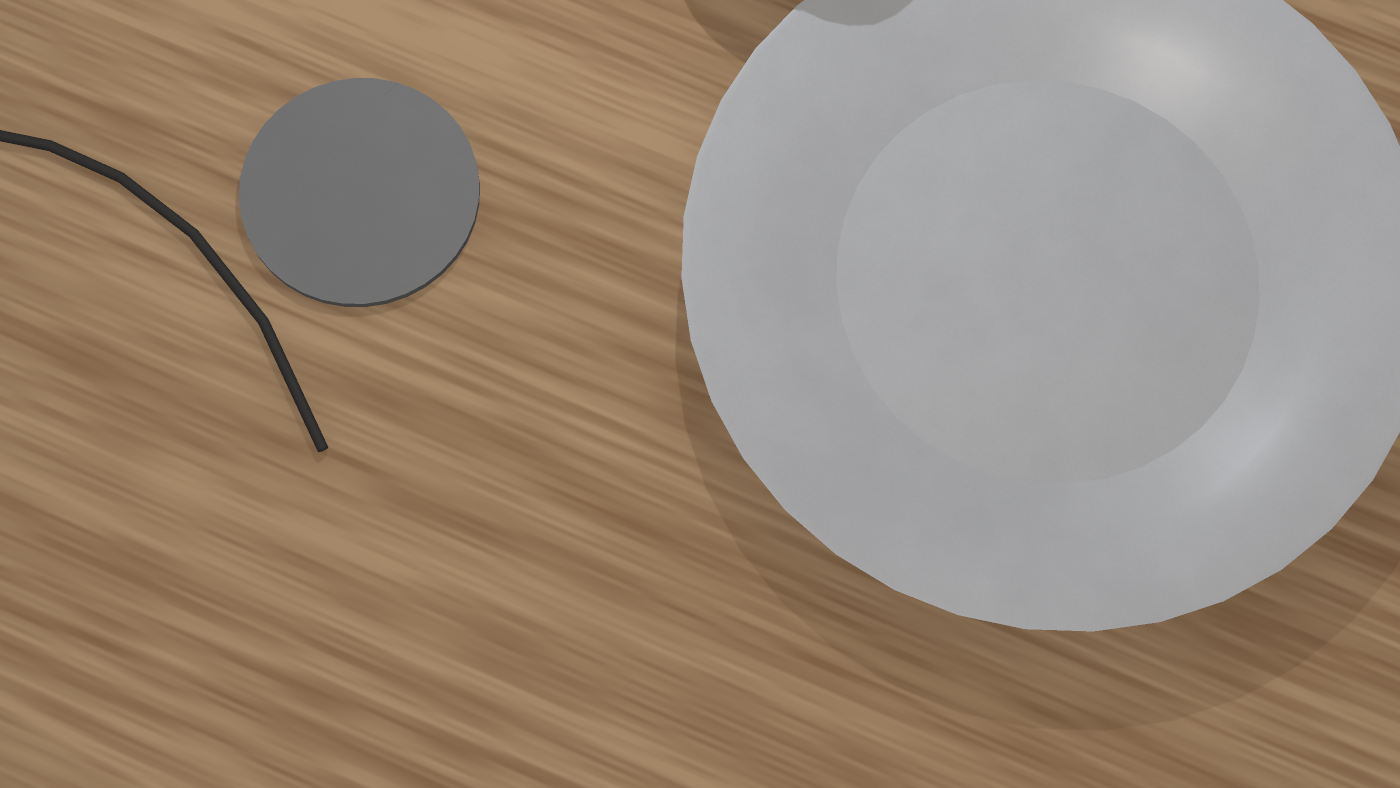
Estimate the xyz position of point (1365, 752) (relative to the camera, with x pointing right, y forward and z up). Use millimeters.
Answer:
(231, 833, -125)

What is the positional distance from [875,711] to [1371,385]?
0.21 m

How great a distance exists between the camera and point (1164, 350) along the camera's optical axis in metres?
0.87

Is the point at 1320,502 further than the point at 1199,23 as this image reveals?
No

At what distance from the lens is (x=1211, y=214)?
2.886ft

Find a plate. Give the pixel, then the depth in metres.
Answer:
(1052, 295), 0.871 metres

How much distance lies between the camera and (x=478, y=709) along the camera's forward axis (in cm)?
83.3

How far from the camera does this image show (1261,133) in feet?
2.89

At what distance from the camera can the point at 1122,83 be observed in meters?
0.89

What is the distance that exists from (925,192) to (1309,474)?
0.17 m

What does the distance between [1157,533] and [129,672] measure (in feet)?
1.19

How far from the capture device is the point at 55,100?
0.89m

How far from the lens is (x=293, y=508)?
851mm

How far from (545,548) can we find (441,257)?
114 millimetres

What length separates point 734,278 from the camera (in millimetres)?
857

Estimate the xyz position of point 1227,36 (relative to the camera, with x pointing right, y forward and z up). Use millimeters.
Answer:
(195, 885, 132)

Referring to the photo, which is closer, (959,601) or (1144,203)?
(959,601)
